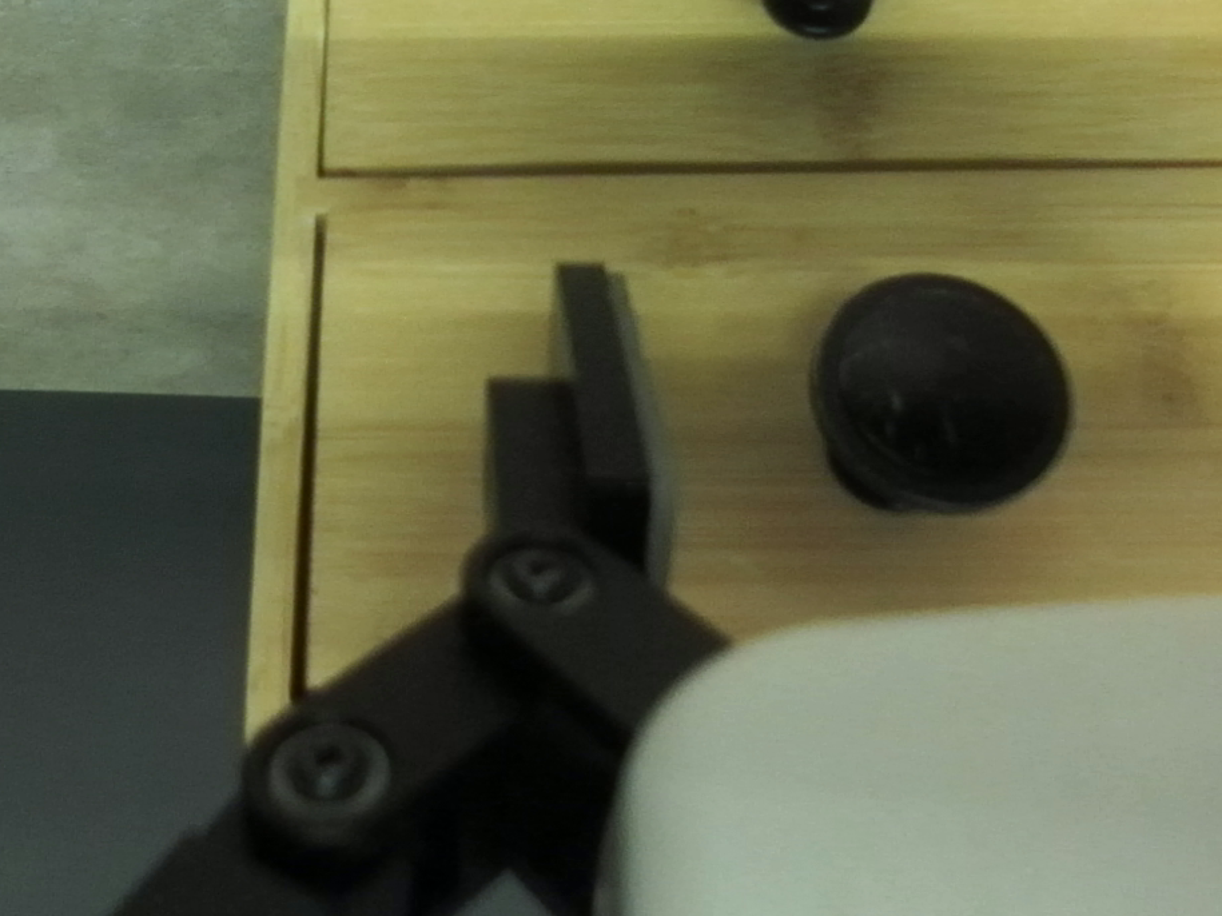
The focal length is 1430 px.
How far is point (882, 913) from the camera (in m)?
0.07
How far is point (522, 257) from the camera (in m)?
0.21
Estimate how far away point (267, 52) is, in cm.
33.0
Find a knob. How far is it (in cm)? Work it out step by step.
Location: (940, 389)
Edge pixels: (809, 393), (1070, 393)
Span in the image = 1070 − 809 = 261 px
Actual span ≈ 3.1 cm
Distance from the camera = focal length × actual span / span in the image = 1430 × 3.1 / 261 = 17.0 cm
